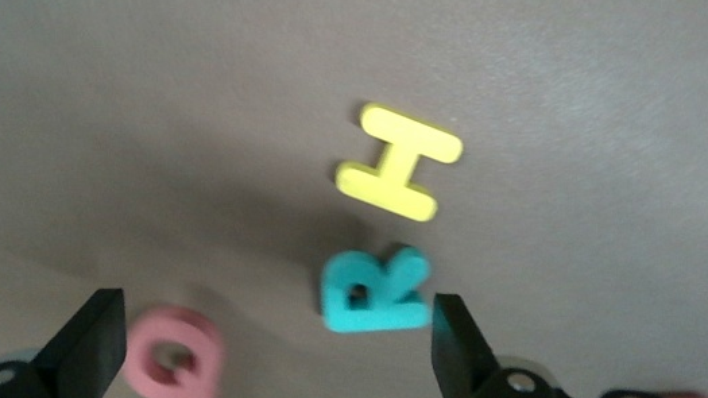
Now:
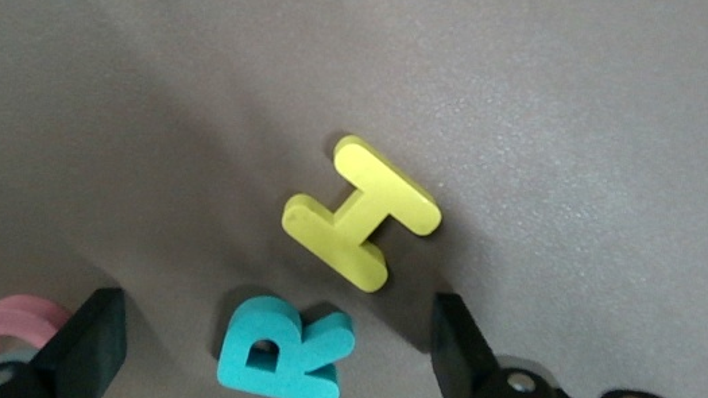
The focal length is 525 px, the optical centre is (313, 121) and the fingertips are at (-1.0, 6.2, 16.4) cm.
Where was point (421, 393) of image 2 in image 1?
[499, 294]
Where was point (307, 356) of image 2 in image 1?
[393, 288]
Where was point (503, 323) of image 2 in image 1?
[543, 214]
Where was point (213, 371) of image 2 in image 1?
[323, 322]
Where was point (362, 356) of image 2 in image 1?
[438, 275]
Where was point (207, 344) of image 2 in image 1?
[311, 303]
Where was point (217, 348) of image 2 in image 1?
[320, 302]
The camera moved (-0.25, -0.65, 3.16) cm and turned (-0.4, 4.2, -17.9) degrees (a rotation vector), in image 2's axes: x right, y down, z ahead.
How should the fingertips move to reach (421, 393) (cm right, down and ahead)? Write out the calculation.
In image 1: (499, 294)
Lens distortion: small
Without the rotation = (499, 294) rotated by (0.4, -4.2, 17.9) degrees = (397, 329)
Parallax in y = 329 - 393 = -64 px
Pixels from centre = 329 - 121 = 208 px
Depth = (focal length · move down - pixels from centre · move ahead) / parallax = (525 · (-0.65) - 208 · 3.16) / (-64) = (-341.25 - 657.28) / (-64) = -998.53 / (-64) = 15.6 cm
Right of the camera = (x - centre x) · depth / focal length = (421 - 313) · 15.6 / 525 = 3.2 cm
Down from the camera = (y - centre y) · depth / focal length = (393 - 121) · 15.6 / 525 = 8.1 cm
Offset = (right, down, depth) - fingertips = (3.2, 8.1, 15.6) - (-1.0, 6.2, 16.4) = (4.2, 1.9, -0.8) cm
Would closing now pinch that exact spot? no
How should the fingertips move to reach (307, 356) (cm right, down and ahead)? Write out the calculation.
In image 1: (393, 288)
Lens distortion: small
Without the rotation = (393, 288) rotated by (0.4, -4.2, 17.9) degrees = (300, 294)
Parallax in y = 294 - 356 = -62 px
Pixels from centre = 294 - 121 = 173 px
Depth = (focal length · move down - pixels from centre · move ahead) / parallax = (525 · (-0.65) - 173 · 3.16) / (-62) = (-341.25 - 546.68) / (-62) = -887.93 / (-62) = 14.3 cm
Right of the camera = (x - centre x) · depth / focal length = (307 - 313) · 14.3 / 525 = -0.2 cm
Down from the camera = (y - centre y) · depth / focal length = (356 - 121) · 14.3 / 525 = 6.4 cm
Offset = (right, down, depth) - fingertips = (-0.2, 6.4, 14.3) - (-1.0, 6.2, 16.4) = (0.8, 0.2, -2.1) cm
Would closing now pinch that exact spot? yes
